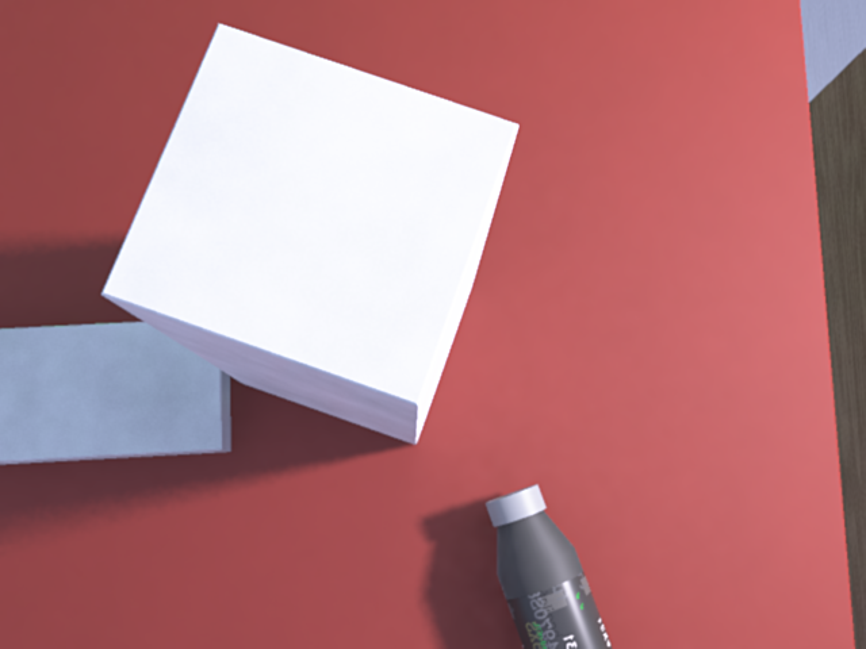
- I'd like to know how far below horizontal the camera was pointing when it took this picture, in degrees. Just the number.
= 79
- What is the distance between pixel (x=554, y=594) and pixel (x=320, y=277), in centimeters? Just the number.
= 24.8
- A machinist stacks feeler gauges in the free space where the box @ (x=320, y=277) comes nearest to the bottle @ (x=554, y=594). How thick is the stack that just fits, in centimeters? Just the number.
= 5.0
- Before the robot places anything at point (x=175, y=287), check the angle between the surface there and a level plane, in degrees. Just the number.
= 0
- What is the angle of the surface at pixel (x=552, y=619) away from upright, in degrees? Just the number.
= 78
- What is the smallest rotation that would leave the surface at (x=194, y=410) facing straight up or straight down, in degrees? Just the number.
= 0
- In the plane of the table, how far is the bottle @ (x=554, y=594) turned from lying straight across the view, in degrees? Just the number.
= 70
